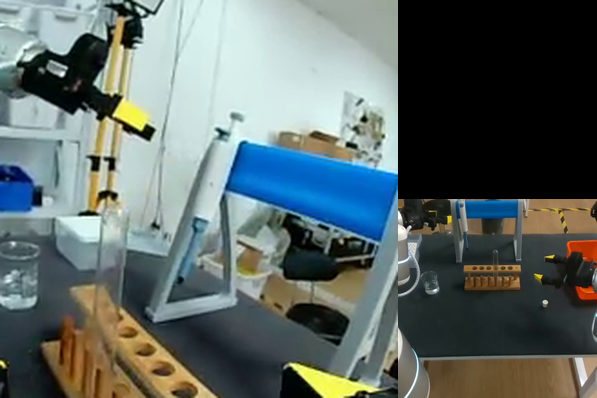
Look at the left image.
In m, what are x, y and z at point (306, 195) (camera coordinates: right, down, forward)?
(0.118, -0.005, 0.410)

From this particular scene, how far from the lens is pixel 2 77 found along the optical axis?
1.510 feet

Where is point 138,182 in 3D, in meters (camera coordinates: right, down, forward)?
(-0.444, -0.124, 2.832)

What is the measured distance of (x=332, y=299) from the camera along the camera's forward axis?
2.369 m

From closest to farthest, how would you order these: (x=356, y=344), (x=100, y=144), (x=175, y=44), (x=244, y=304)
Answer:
(x=356, y=344)
(x=244, y=304)
(x=100, y=144)
(x=175, y=44)

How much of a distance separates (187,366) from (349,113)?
4539 mm

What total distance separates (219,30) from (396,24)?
2.077m

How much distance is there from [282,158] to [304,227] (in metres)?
3.056

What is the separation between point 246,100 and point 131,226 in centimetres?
151.0

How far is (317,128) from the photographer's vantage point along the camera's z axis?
4055 millimetres

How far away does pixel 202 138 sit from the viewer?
10.278 ft

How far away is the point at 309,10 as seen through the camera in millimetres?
3660

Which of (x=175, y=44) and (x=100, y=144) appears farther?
(x=175, y=44)

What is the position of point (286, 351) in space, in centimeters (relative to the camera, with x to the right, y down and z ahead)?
(12.7, 21.0, 49.8)

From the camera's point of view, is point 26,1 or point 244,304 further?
point 26,1

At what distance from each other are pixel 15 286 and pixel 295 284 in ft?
8.913

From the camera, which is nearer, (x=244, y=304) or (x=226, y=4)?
(x=244, y=304)

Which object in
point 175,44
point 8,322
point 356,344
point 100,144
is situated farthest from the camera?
point 175,44

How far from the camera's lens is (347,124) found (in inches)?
172.92

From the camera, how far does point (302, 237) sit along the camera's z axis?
3352 millimetres

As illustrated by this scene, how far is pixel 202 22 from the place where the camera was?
2892 millimetres

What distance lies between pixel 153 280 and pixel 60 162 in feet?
5.989

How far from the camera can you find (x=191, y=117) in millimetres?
3018
